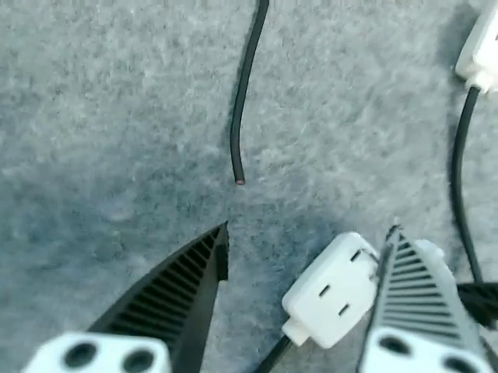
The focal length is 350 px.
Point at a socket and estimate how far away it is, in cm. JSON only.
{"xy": [331, 299], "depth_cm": 17.1}
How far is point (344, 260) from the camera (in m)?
0.173
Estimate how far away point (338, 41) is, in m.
0.238
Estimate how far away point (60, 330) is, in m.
0.225
